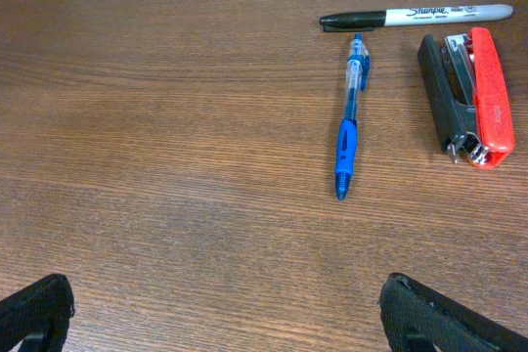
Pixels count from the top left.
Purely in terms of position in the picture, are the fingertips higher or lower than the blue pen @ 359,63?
lower
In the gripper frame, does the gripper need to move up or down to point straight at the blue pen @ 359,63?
up
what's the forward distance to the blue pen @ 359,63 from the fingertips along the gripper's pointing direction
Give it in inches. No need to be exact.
approx. 7 in
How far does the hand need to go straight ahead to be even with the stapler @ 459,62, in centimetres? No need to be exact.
approx. 15 cm
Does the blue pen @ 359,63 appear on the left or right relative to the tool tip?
right
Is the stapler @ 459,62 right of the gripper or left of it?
right
